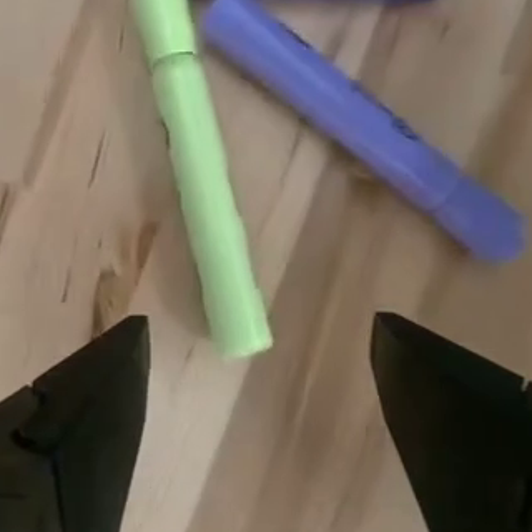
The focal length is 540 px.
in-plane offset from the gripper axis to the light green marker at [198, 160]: left 0.6 in and up 0.9 in
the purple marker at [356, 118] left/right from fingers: right 1.2 in
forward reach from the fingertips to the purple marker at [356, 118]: 2.8 in
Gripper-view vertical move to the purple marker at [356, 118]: up
